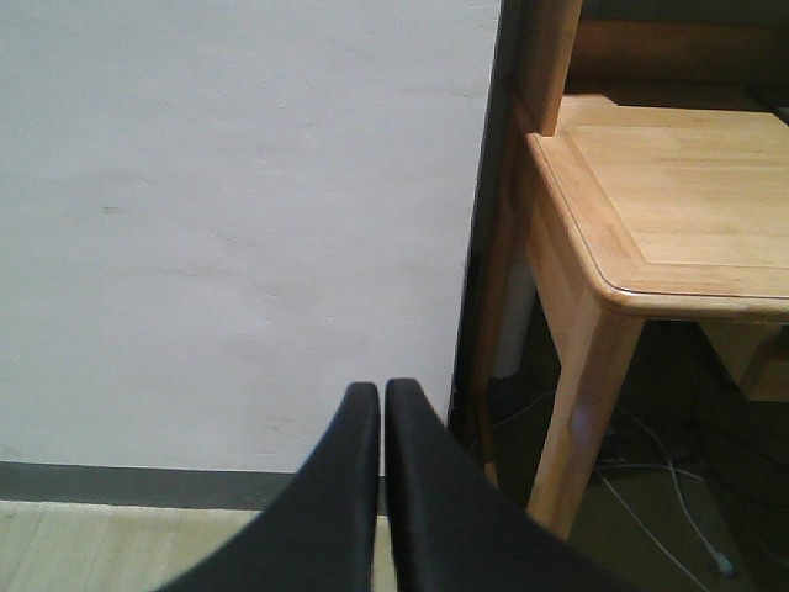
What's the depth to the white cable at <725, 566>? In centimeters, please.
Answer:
Roughly 107.3 cm
